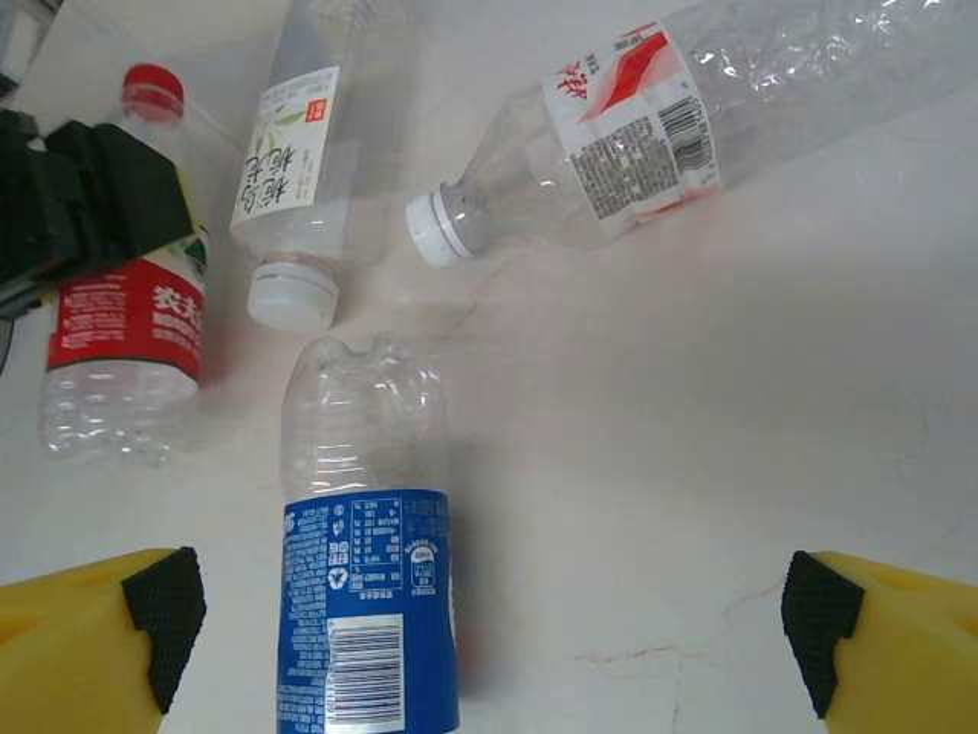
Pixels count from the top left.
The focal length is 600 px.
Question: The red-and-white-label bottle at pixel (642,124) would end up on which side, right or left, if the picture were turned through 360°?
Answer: right

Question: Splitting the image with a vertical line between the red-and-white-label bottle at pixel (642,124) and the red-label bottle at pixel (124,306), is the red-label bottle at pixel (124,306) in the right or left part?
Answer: left

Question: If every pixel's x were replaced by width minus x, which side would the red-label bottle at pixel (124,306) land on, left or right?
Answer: right

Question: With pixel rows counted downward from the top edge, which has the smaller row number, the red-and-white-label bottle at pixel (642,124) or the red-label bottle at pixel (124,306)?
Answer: the red-and-white-label bottle

